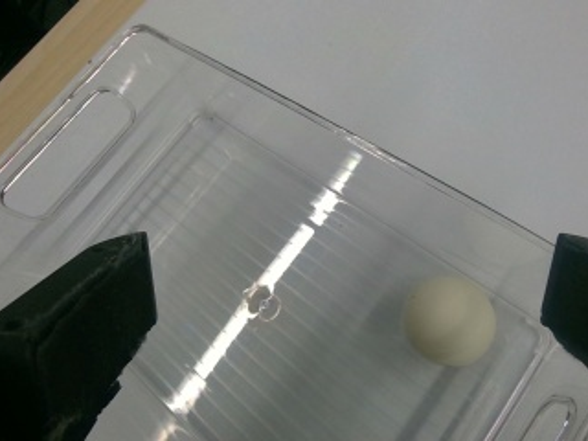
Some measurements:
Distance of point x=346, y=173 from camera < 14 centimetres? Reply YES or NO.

NO

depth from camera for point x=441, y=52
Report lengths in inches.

approximately 9.9 inches

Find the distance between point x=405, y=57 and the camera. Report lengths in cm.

approximately 25.7 centimetres

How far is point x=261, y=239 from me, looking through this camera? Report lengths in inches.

approximately 9.4 inches

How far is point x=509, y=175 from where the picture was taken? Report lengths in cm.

approximately 21.7 centimetres

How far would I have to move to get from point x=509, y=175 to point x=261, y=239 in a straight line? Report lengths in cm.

approximately 14.6 centimetres

